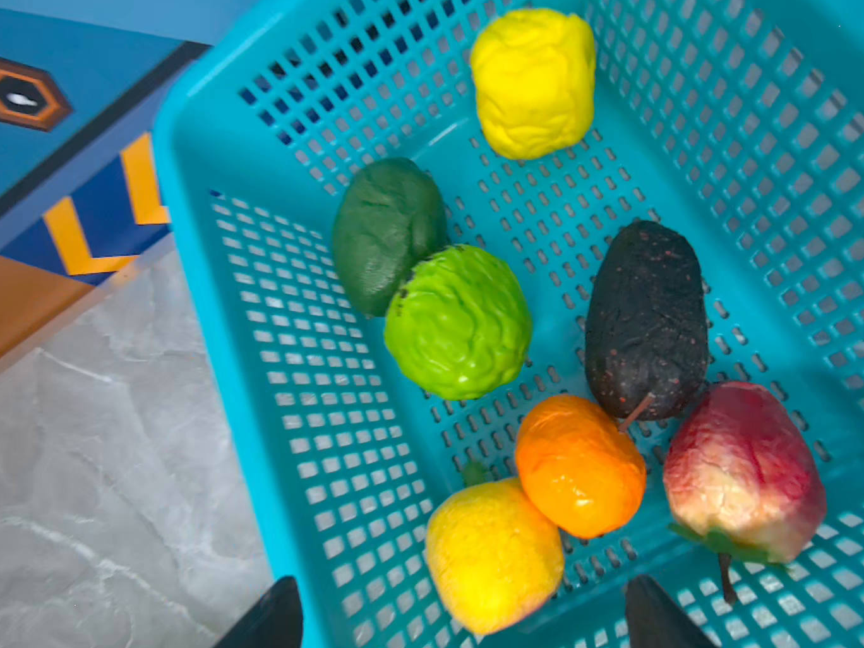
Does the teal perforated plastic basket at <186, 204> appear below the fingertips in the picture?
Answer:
no
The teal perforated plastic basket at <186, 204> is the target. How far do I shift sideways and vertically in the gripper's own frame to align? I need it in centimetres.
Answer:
left: 13.7 centimetres, up: 5.9 centimetres
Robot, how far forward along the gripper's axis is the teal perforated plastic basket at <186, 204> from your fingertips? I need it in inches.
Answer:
5.9 inches
